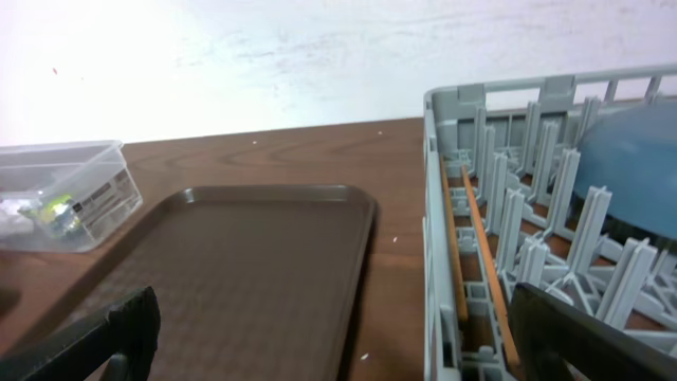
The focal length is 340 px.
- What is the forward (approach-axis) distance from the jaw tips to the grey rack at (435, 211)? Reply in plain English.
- The approach depth from the fingertips to the grey rack at (435, 211) is about 12.7 centimeters.
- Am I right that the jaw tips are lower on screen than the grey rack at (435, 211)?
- Yes.
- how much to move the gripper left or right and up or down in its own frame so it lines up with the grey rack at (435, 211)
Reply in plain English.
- To line the gripper up with the grey rack at (435, 211) in its own frame, it should move 6.5 centimeters to the right and 3.5 centimeters down.
